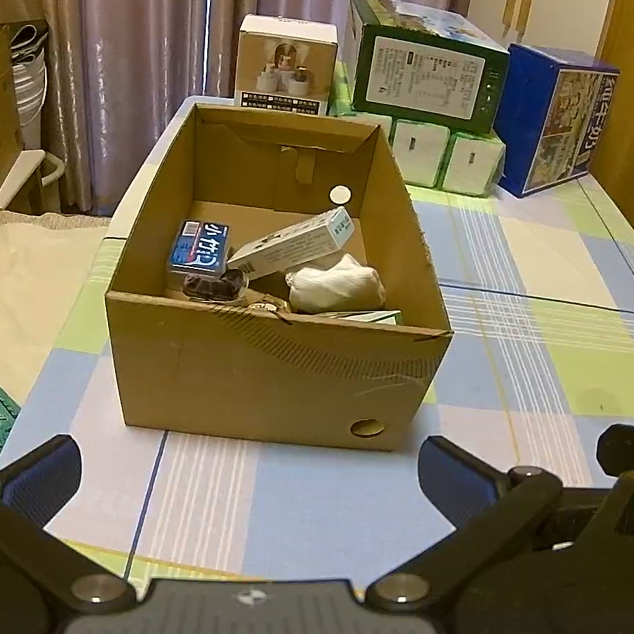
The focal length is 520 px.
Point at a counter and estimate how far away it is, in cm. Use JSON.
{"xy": [542, 374], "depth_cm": 45.8}
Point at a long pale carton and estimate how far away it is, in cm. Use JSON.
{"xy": [293, 242], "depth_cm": 45.3}
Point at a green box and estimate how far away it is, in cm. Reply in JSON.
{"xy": [428, 62], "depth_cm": 58.7}
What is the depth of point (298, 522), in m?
0.338
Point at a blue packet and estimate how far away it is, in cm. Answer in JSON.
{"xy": [199, 247], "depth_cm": 50.1}
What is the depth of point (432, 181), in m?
0.699
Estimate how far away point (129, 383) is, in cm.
34.8
